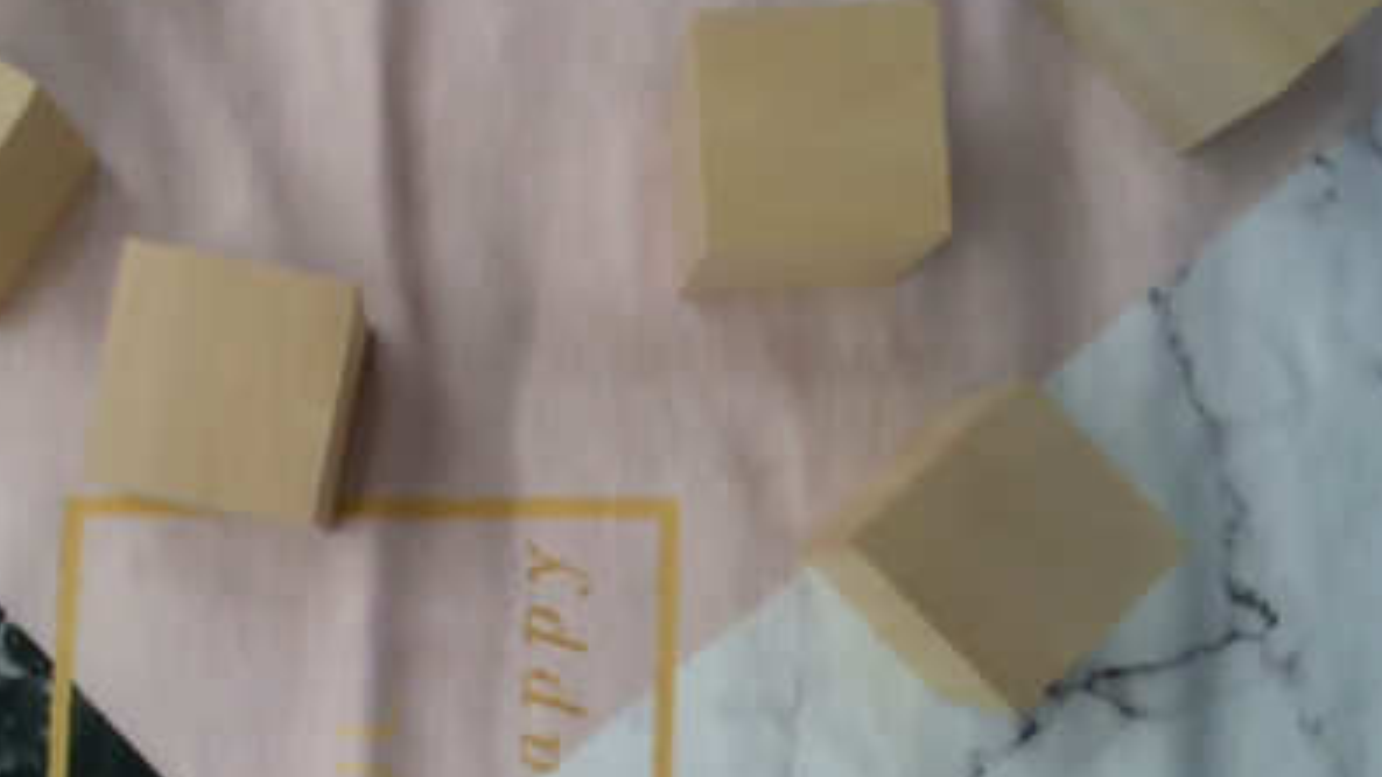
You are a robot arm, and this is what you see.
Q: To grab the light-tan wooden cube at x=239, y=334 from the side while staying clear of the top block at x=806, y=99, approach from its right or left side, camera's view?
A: Left
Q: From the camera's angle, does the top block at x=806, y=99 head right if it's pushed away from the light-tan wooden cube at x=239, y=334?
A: Yes
